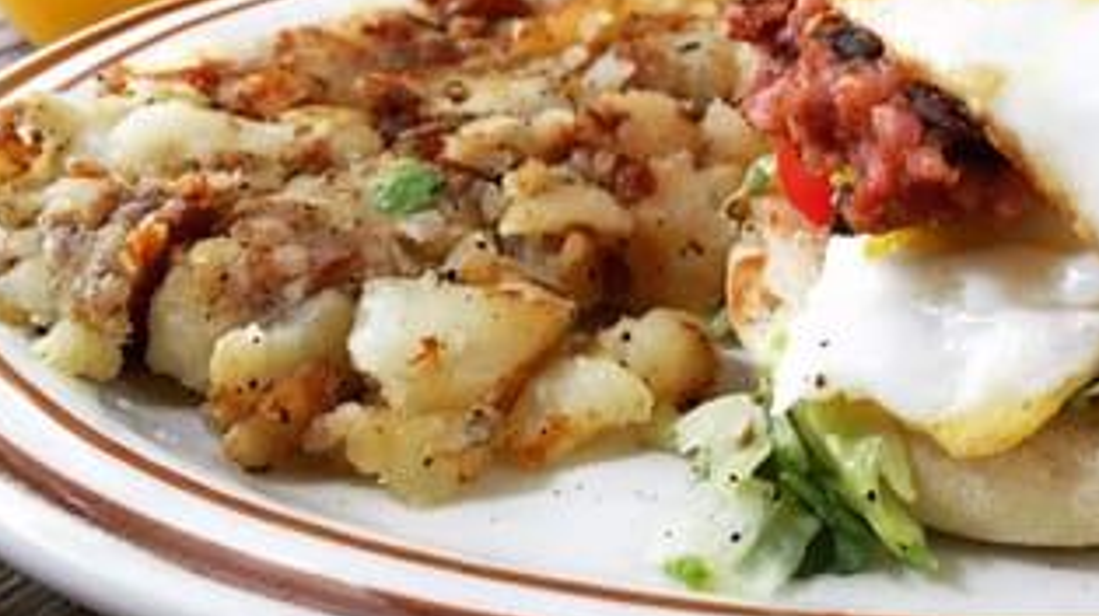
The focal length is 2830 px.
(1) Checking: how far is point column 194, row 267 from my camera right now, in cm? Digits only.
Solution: 31.9
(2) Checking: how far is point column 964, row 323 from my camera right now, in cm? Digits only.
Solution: 29.6
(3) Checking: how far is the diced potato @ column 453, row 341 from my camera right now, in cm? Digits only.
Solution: 31.2
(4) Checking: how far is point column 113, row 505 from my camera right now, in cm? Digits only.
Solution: 27.4
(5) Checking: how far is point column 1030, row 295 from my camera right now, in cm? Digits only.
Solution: 29.6
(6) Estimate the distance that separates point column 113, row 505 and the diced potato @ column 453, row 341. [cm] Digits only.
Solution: 4.8
